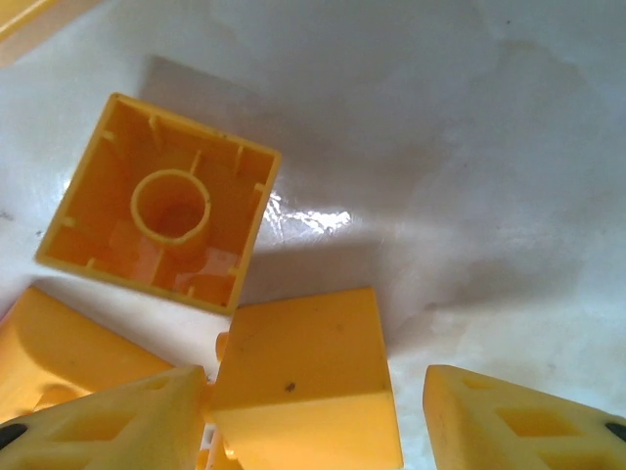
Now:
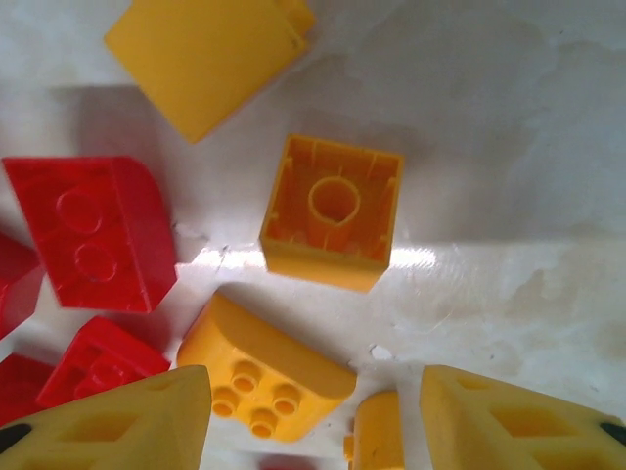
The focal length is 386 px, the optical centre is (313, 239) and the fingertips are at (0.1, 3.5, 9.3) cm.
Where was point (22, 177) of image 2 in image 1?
out of view
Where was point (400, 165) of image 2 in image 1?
[275, 166]
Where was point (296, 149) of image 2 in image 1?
[125, 118]
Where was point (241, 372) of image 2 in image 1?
[51, 400]
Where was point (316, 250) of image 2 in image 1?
[134, 282]
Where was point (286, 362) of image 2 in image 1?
[120, 384]
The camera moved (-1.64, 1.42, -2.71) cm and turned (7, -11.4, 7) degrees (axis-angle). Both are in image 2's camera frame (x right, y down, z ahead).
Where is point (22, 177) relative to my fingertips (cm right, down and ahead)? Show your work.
Match in image 1: out of view, so can't triangulate
Depth ≈ 10.1 cm
Right of the camera = (x - centre x) · depth / focal length = (22 - 313) · 10.1 / 386 = -7.6 cm
Down from the camera = (y - centre y) · depth / focal length = (177 - 239) · 10.1 / 386 = -1.6 cm
From the fingertips = (right, down, depth) - fingertips = (-7.6, -1.6, 10.1) - (0.1, 3.5, 9.3) = (-7.7, -5.1, 0.8) cm
If I closed now, would that point be between the fingertips? no
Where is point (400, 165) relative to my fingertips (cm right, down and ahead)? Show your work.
Match in image 1: (275, 166)
Lens distortion: small
Without the rotation = (275, 166) rotated by (-7, 11.4, -7) degrees = (346, 214)
Parallax in x = 346 - 400 = -54 px
Pixels from centre = 346 - 313 = 33 px
Depth = (focal length · move right - pixels from centre · move ahead) / parallax = (386 · (-1.64) - 33 · (-2.71)) / (-54) = (-633.04 - (-89.43)) / (-54) = -543.61 / (-54) = 10.1 cm
Right of the camera = (x - centre x) · depth / focal length = (400 - 313) · 10.1 / 386 = 2.3 cm
Down from the camera = (y - centre y) · depth / focal length = (165 - 239) · 10.1 / 386 = -1.9 cm
From the fingertips = (right, down, depth) - fingertips = (2.3, -1.9, 10.1) - (0.1, 3.5, 9.3) = (2.2, -5.4, 0.8) cm
If I closed now, would that point be between the fingertips? no
